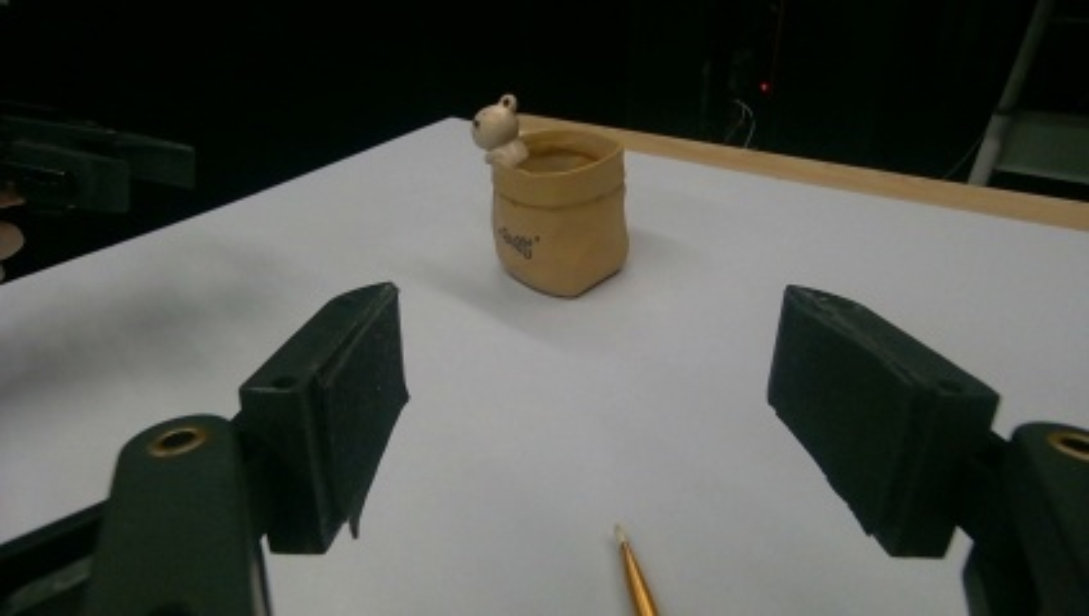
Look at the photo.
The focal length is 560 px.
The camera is 18.1cm above the tabletop.
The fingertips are 11.1cm off the tabletop.
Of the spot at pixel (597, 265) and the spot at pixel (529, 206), the spot at pixel (529, 206) is higher.
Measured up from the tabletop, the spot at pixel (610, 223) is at 3.9cm.
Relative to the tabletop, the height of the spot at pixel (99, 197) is 10.5cm.
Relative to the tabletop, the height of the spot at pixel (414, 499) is 0.0cm.
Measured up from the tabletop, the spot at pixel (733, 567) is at 0.0cm.
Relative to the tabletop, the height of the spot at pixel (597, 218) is 4.4cm.
